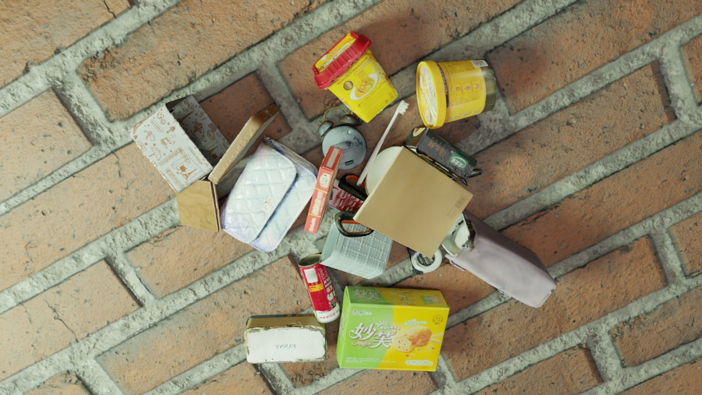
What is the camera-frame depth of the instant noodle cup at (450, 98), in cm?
88.9
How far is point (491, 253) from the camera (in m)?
0.918
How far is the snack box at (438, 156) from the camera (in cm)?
91.1
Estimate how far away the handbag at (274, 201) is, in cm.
95.1
